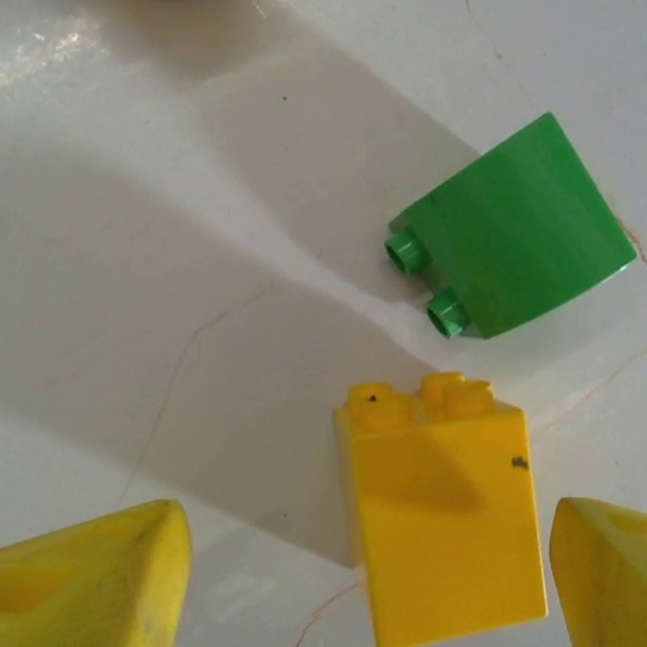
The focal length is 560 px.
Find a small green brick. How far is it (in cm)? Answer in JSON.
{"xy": [519, 233], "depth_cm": 10.2}
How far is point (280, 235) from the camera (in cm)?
12.2
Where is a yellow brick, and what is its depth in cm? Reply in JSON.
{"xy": [437, 476], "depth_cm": 9.5}
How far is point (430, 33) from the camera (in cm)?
12.7
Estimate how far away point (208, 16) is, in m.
0.119
